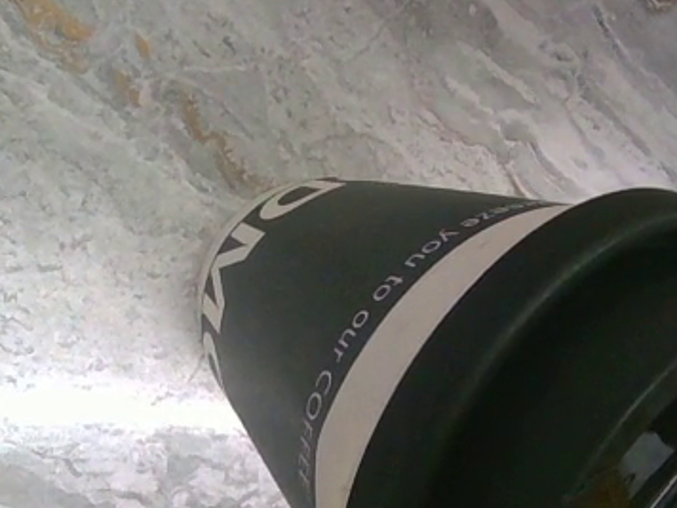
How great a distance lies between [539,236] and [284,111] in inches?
4.25

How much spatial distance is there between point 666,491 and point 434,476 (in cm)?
3.0

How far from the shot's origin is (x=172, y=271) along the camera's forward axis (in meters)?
0.183

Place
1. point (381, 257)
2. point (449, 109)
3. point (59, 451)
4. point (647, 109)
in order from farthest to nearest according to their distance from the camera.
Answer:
point (647, 109)
point (449, 109)
point (59, 451)
point (381, 257)

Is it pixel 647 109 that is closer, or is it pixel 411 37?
pixel 411 37

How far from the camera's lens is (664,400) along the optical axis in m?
0.078

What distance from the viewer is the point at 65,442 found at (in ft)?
0.591

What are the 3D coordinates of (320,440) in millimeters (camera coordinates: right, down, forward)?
(-2, 25, 99)

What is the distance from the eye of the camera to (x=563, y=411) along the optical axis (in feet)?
0.260

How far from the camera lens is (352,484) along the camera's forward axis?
88mm

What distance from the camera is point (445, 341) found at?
0.285ft

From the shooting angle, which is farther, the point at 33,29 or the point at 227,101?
the point at 227,101

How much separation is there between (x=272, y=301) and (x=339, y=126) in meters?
0.075

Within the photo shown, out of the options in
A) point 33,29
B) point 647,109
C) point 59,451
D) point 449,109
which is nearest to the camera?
point 33,29

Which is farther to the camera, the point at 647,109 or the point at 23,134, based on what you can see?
the point at 647,109

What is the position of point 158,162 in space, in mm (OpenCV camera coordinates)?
(-41, -20, 176)

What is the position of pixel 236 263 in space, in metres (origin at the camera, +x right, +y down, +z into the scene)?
(-0.021, 0.002, 0.160)

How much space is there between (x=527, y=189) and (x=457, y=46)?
5.0 centimetres

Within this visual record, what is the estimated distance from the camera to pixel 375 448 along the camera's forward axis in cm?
8.7

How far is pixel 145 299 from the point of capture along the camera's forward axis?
18.2cm

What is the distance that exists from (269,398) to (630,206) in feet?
0.209

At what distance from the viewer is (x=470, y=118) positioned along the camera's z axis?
0.700ft

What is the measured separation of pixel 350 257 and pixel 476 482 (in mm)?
47
